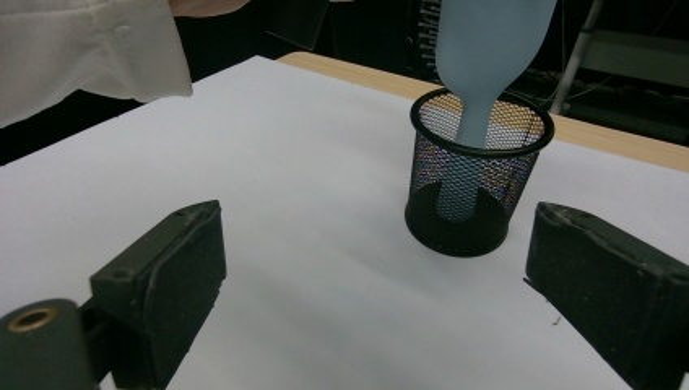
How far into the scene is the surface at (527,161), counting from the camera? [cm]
Approx. 21 cm.
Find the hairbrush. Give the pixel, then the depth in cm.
(488,49), 19 cm
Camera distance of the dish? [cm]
No dish in view.
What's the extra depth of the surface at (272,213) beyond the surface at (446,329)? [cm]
Approx. 9 cm.
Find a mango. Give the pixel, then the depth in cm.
Not found.
